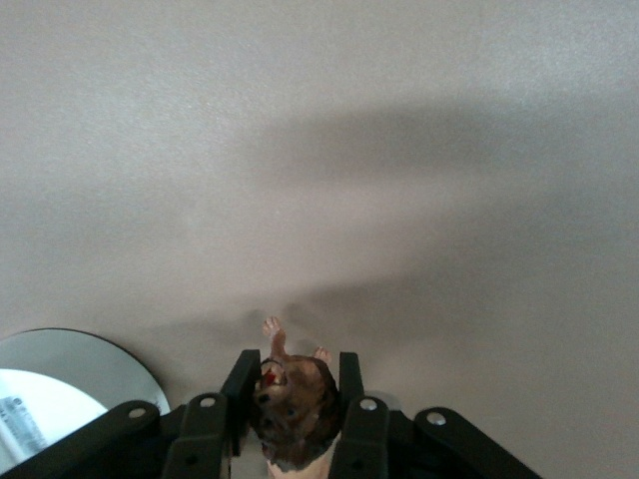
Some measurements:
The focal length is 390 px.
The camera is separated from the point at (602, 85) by 6.8 in.
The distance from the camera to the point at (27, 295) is 7.9 in.
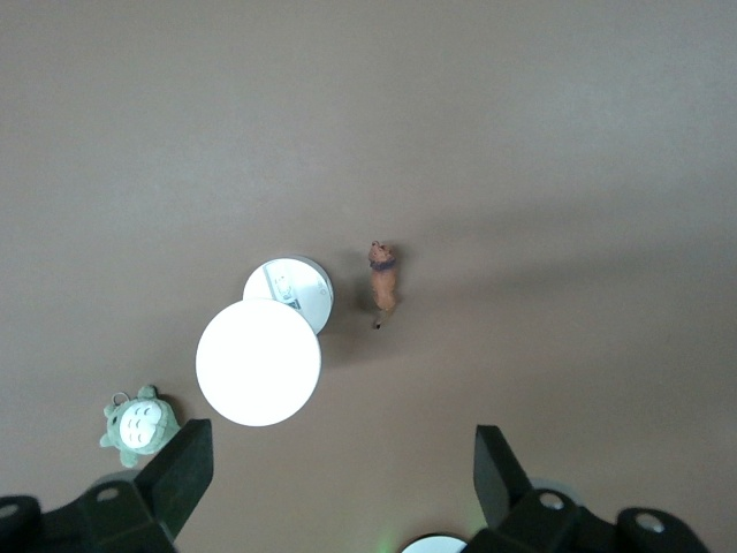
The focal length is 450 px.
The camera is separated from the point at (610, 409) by 26.0 in.
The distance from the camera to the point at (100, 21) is 21.8 in.
